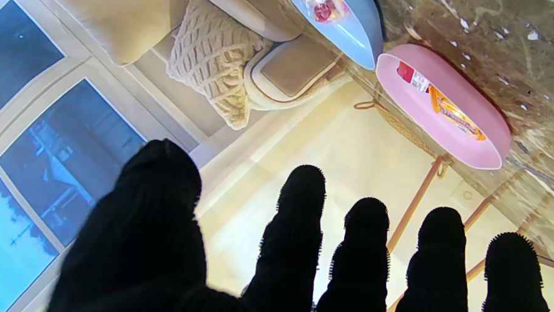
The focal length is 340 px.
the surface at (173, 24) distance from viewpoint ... 68cm
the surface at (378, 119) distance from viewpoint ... 61cm
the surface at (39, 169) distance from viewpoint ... 62cm
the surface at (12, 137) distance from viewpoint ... 64cm
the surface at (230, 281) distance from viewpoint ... 59cm
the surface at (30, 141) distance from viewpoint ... 63cm
